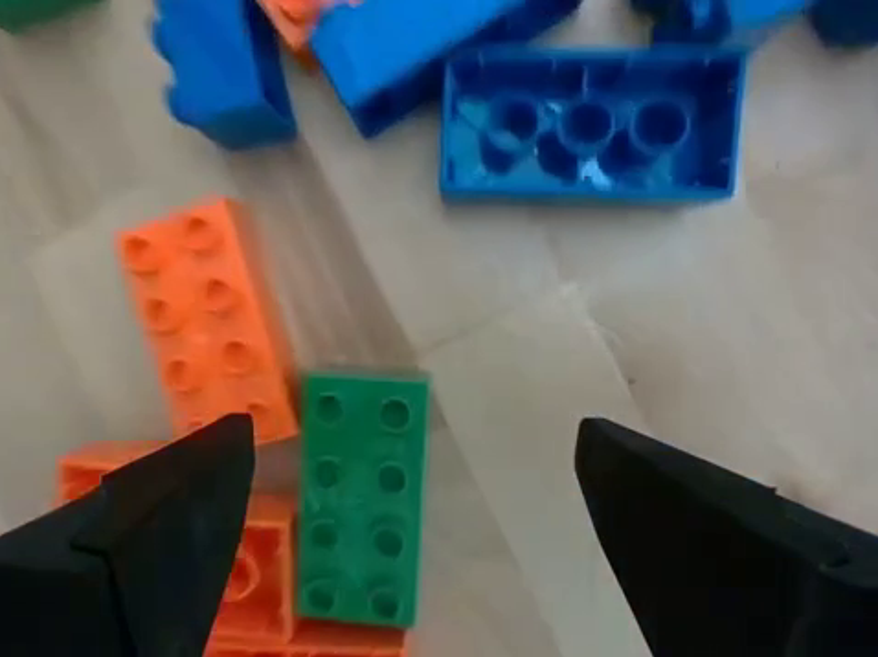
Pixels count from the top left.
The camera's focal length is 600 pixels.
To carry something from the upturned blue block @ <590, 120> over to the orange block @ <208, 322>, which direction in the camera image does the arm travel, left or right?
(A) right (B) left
B
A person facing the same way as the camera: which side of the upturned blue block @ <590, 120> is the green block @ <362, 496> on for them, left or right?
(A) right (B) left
B
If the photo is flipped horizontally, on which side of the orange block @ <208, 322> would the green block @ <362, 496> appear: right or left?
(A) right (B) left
B
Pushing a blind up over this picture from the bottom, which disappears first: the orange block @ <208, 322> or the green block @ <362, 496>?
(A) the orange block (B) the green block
B
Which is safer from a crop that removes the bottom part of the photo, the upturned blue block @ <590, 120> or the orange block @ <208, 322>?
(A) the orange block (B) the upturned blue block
B
